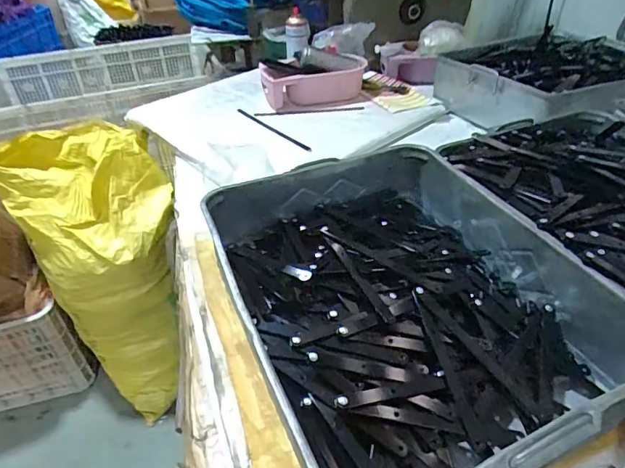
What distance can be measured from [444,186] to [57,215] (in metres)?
0.91

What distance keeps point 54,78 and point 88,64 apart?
183 millimetres

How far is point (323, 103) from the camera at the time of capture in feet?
4.18

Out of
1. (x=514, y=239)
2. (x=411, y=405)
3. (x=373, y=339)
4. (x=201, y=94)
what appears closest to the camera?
(x=411, y=405)

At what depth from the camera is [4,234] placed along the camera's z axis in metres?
1.23

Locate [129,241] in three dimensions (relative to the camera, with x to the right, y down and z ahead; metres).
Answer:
(-0.454, 0.018, 1.126)

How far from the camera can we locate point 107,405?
144.8 centimetres

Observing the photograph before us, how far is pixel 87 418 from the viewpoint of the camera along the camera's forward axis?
1.42m

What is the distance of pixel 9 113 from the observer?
1.91m

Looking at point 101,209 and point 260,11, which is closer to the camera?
point 101,209

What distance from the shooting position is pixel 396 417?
1.622 ft

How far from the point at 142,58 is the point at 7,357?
5.395 feet

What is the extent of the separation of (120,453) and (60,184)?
2.637ft

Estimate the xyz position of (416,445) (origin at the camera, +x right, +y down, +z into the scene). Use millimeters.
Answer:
(113, 230, 492)

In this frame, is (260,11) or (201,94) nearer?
(201,94)

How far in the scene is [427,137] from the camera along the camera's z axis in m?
1.25

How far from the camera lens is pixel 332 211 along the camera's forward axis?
77.9 centimetres

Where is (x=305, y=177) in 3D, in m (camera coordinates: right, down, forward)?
(-0.012, -0.091, 0.735)

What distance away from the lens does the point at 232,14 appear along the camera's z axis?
1665mm

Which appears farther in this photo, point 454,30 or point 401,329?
point 454,30

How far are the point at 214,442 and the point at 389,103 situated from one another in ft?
3.22

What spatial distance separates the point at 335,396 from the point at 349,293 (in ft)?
0.51

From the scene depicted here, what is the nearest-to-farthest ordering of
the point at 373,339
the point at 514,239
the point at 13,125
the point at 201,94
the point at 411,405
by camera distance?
1. the point at 411,405
2. the point at 373,339
3. the point at 514,239
4. the point at 201,94
5. the point at 13,125
